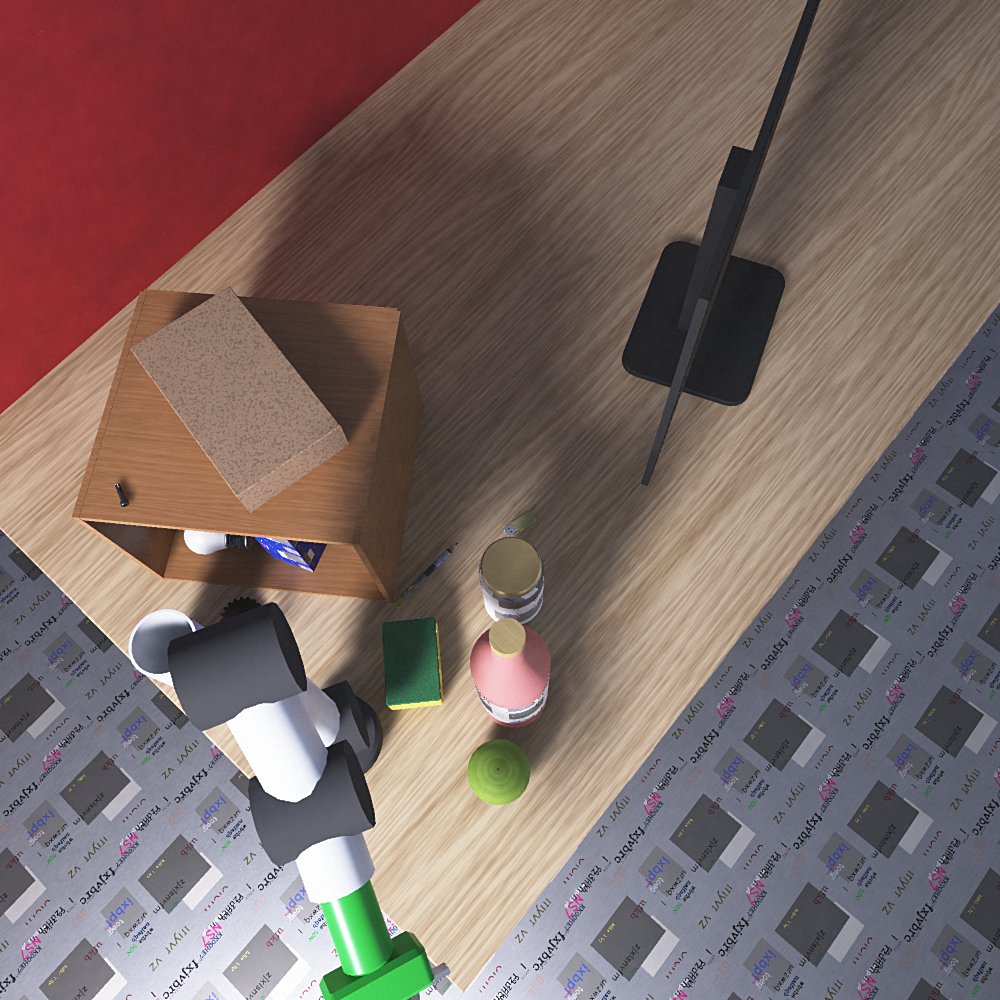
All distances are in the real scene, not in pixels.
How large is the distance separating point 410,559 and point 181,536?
0.282 m

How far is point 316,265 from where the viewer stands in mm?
1215

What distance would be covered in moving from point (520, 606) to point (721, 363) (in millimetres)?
437

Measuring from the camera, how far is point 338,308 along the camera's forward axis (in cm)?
93.0

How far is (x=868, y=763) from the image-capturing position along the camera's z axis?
1.634m

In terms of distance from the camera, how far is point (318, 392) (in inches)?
35.22

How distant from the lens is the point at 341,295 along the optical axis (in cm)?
119.6

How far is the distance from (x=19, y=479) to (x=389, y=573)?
50.9 centimetres

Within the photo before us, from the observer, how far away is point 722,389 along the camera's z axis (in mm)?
1114

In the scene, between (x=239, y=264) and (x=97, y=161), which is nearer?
(x=97, y=161)

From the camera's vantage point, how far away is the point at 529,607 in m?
0.954

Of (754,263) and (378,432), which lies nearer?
(378,432)

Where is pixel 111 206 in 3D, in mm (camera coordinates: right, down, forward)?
(-479, -362, 1079)

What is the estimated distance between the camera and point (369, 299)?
119.2 centimetres

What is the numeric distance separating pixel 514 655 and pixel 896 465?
4.637 ft

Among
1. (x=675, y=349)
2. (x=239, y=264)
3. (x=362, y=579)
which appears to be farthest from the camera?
(x=239, y=264)

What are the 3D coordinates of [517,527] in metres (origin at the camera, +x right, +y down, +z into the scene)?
(0.021, 0.033, 1.058)

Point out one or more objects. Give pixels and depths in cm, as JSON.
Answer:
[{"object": "sponge", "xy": [412, 663], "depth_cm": 97.2}, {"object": "plug", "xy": [520, 523], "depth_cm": 105.9}]
